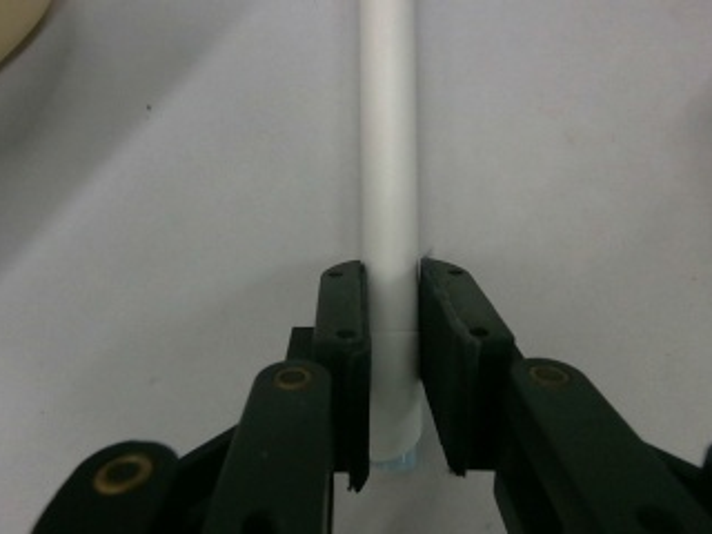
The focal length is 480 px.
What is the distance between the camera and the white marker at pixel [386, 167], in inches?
3.6 inches from the camera.
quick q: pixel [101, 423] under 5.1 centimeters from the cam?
No.
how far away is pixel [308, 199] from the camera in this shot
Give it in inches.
Close to 4.5 inches.
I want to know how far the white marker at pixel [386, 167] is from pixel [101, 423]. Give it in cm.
Just about 8.6 centimeters.
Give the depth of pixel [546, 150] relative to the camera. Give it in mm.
Around 117 millimeters.
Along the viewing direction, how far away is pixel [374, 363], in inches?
Roughly 3.6 inches from the viewpoint.
